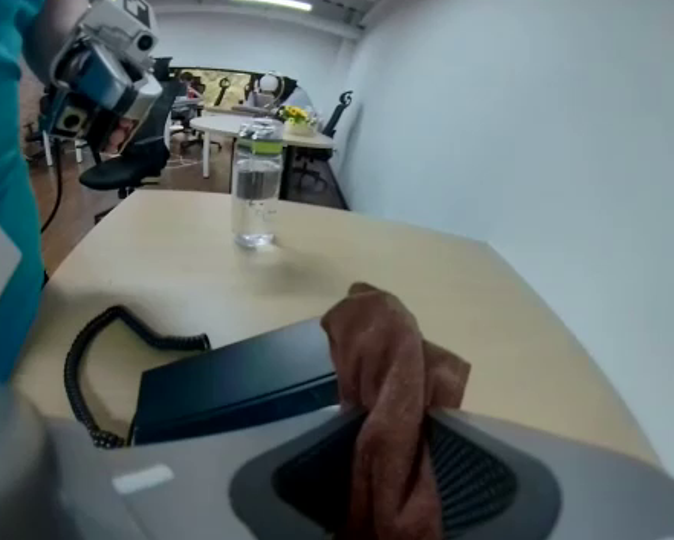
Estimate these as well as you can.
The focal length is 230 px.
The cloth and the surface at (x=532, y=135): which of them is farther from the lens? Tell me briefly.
That's the surface at (x=532, y=135).

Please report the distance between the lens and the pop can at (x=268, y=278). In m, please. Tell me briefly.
The camera can't see the pop can from here.

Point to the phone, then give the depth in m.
(x=233, y=386), 0.129 m

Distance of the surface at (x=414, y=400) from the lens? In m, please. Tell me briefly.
About 0.079 m from the camera.

